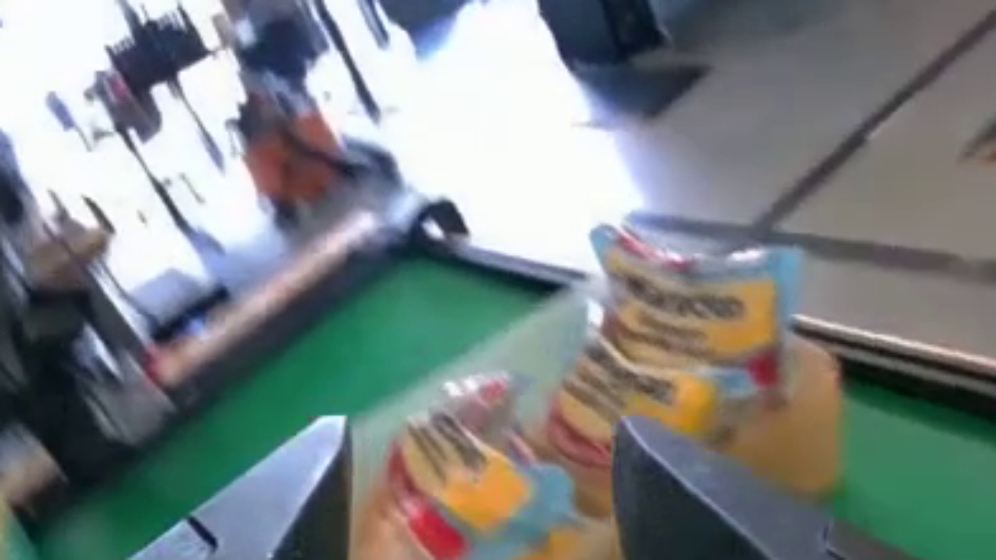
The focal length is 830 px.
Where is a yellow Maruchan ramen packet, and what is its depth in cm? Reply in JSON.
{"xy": [700, 310], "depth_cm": 43.7}
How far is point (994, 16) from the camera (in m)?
2.779
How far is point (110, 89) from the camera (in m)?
4.041
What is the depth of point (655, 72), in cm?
362.9
